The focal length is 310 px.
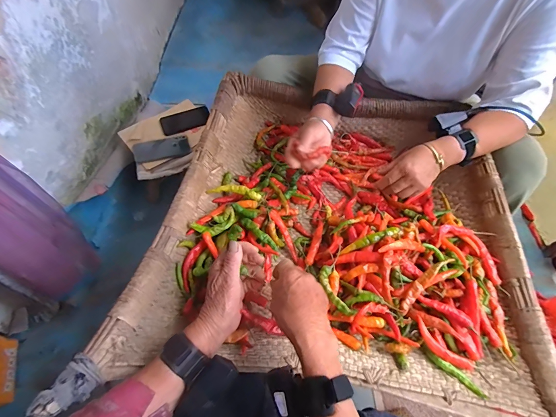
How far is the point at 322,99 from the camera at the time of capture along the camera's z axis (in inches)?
25.05

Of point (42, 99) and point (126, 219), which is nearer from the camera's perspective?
point (42, 99)

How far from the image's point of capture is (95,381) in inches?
14.56

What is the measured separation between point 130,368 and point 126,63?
105.5 cm

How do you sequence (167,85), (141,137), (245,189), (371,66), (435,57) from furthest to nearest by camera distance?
(167,85) → (141,137) → (371,66) → (435,57) → (245,189)

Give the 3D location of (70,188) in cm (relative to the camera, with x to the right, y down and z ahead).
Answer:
(-56.8, -5.6, 85.6)

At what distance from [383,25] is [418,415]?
888mm

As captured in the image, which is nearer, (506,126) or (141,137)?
(506,126)

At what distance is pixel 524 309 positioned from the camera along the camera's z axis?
50.3 cm

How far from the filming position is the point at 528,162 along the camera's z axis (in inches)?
24.45

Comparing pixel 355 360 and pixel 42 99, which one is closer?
pixel 355 360

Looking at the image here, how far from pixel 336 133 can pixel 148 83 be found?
3.282ft

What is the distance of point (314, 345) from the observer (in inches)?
13.76

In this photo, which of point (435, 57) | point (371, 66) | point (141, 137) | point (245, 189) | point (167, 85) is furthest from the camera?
point (167, 85)

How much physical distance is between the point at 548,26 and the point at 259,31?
142.4 cm

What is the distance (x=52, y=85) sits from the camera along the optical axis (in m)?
0.786

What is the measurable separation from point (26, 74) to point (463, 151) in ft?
3.071

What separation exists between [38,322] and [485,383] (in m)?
1.002

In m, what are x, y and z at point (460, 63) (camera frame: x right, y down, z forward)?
(0.376, -0.299, 0.643)

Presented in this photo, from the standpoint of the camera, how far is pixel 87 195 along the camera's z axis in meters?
0.865

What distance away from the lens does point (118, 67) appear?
1061 mm

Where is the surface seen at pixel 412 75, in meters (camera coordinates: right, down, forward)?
(0.298, -0.294, 0.693)

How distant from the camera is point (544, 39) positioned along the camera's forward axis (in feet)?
1.810
